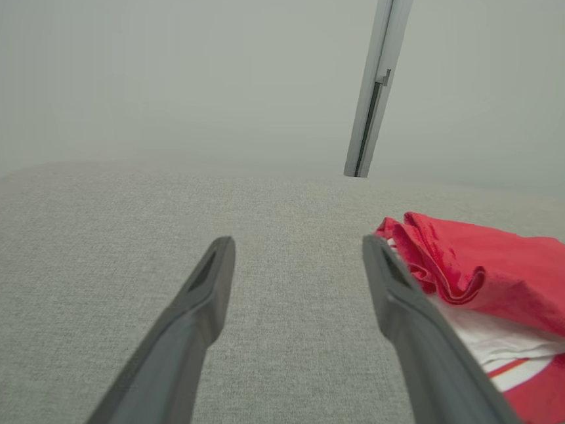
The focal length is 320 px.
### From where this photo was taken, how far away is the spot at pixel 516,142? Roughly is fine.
76 centimeters

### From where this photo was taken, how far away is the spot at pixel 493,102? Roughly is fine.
72 centimeters

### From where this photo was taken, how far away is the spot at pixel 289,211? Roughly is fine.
36 centimeters

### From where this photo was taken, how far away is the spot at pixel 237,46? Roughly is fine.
69 centimeters

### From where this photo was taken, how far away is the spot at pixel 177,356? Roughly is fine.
7 centimeters

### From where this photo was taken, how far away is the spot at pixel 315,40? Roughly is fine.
68 centimeters

